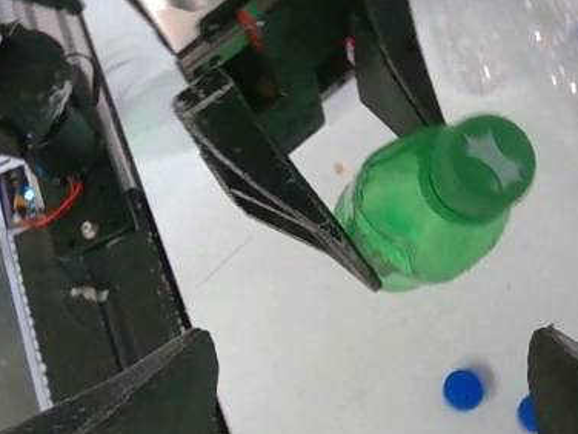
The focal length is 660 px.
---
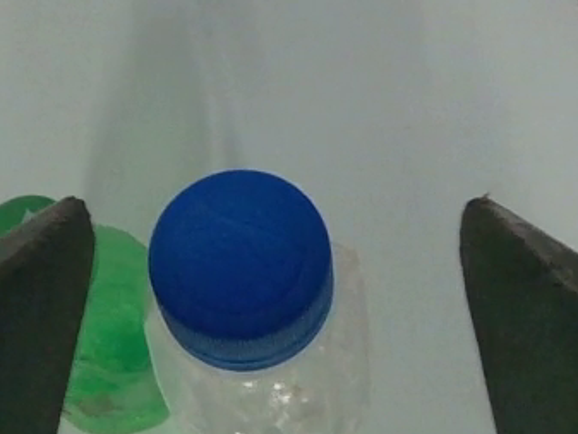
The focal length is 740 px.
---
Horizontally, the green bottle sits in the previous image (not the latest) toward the right.
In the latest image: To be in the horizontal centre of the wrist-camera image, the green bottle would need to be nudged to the right.
